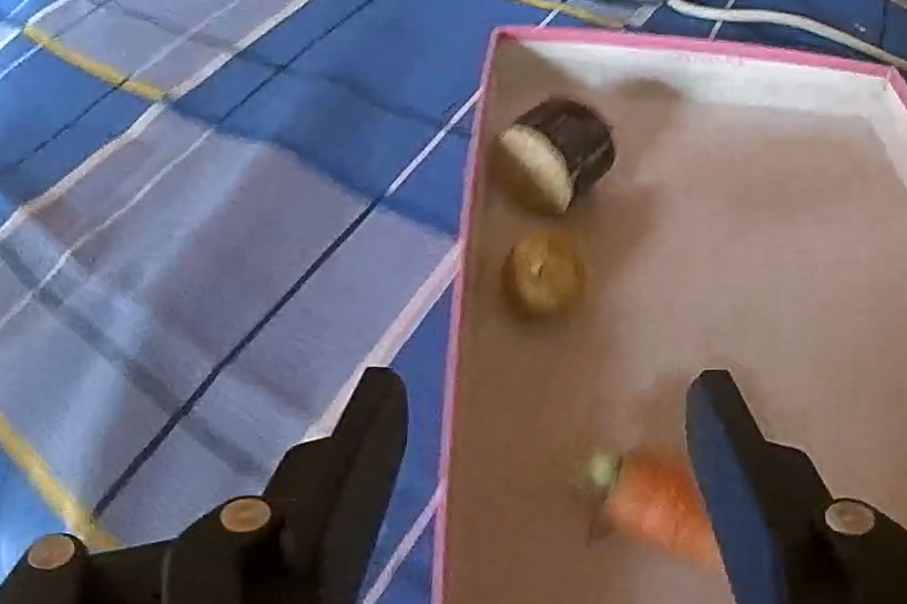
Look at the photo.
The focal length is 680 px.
Is the width of the small round brownish fruit seen at (547, 272) shorter than 1 cm?

no

Going by the photo, to move the carrot to where the blue checked cloth seen at (129, 142) is, would you go right or left?

left

in the frame, does the blue checked cloth seen at (129, 142) sit left or right of the small round brownish fruit seen at (547, 272)?

left

Quick one: in the image, is the blue checked cloth seen at (129, 142) down or up from the small round brownish fruit seen at (547, 272)?

up

Picture-wise, does getting the carrot to the small round brownish fruit seen at (547, 272) require moving it down or up?

up

Which way, closer to the camera or farther from it, must the blue checked cloth seen at (129, 142) be carried to arrive at the carrot?

closer

